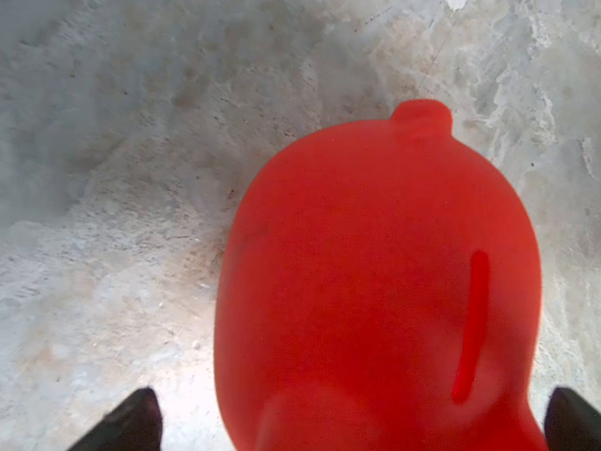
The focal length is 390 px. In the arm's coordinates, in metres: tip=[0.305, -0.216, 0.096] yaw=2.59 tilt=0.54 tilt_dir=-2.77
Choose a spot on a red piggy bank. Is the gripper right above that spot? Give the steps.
Red piggy bank: at (377, 324)
Where the gripper would land: (352, 401)
Offset right in the image ~ 0.003 m
Offset up in the image ~ 0.020 m
Image right, in the arm's axes = (cos(yaw), sin(yaw)) = (cos(2.59), sin(2.59)) = (-0.852, 0.524)
Image up, in the arm's axes = (-sin(yaw), cos(yaw)) = (-0.524, -0.852)
Move = offset right * image right + offset up * image up = 0.003 * (-0.852, 0.524) + 0.020 * (-0.524, -0.852) = (-0.013, -0.015) m
Goal = tip + move = (0.305, -0.216) + (-0.013, -0.015) = (0.292, -0.231) m
Length of the move = sqrt((-0.013)**2 + (-0.015)**2) = 0.01985 m
Lined up (within 0.02 m)? 0.01985 < 0.02, so yes
